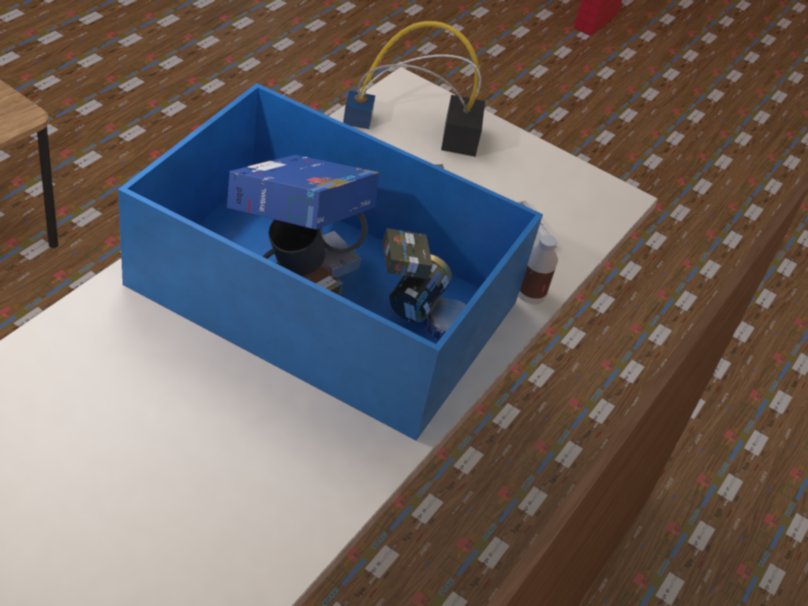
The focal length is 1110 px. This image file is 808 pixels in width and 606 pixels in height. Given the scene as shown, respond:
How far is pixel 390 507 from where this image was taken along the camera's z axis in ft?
9.099

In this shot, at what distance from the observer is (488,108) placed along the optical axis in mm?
4082

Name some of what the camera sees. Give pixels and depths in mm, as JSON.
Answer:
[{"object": "box", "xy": [407, 253], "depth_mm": 1923}, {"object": "mug", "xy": [296, 247], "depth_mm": 1964}]

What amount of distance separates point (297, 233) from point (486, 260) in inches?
13.93

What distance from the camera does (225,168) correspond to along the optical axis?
2.104 metres

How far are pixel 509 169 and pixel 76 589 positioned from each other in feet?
4.190

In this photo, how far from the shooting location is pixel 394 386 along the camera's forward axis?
1.764 m

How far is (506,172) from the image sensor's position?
93.29 inches

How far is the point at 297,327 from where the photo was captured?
5.894 feet

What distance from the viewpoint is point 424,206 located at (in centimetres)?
204.6

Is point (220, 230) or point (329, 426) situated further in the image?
point (220, 230)

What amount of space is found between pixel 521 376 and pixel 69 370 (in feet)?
5.272

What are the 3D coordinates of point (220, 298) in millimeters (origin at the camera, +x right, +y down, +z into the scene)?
(-307, -7, 1853)

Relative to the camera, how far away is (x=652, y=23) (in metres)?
4.714

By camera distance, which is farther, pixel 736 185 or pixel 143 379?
pixel 736 185

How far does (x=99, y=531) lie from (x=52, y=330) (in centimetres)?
41.3

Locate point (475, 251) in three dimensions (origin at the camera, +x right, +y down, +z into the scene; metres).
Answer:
(0.132, -0.095, 2.048)

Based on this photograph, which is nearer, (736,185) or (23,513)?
(23,513)
